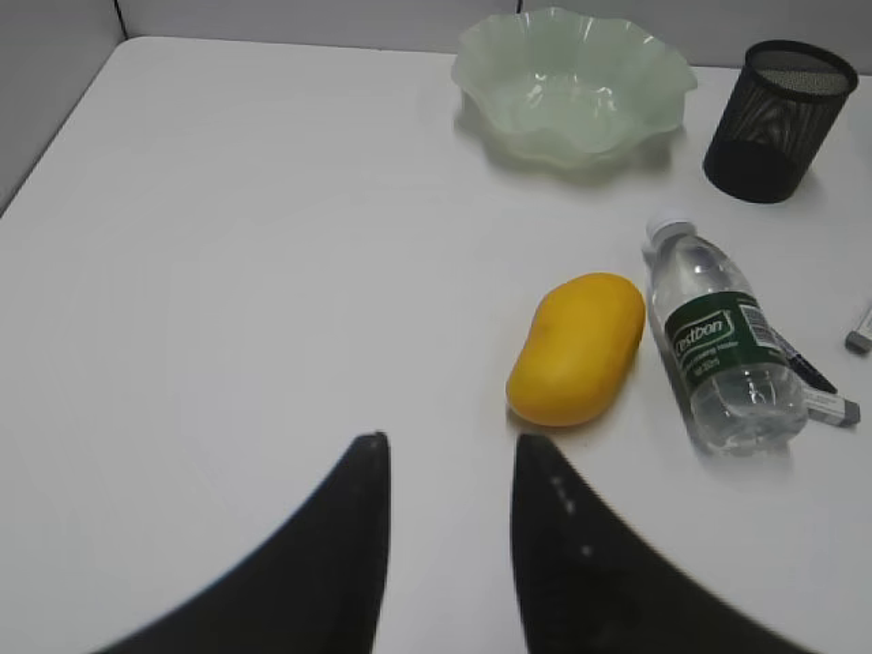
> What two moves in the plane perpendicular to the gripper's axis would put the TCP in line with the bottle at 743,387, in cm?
You'd move 16 centimeters to the right and 10 centimeters down.
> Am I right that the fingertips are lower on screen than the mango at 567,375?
Yes.
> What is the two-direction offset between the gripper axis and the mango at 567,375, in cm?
In the gripper's own frame, pointing the fingers straight at the mango at 567,375 calls for a shift of 7 centimeters to the right and 10 centimeters down.
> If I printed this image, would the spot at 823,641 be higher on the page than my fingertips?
No.
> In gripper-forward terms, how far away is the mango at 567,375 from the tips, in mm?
That'd be 237 millimeters.
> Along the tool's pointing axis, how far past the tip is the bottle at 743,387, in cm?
23 centimeters along the approach axis.
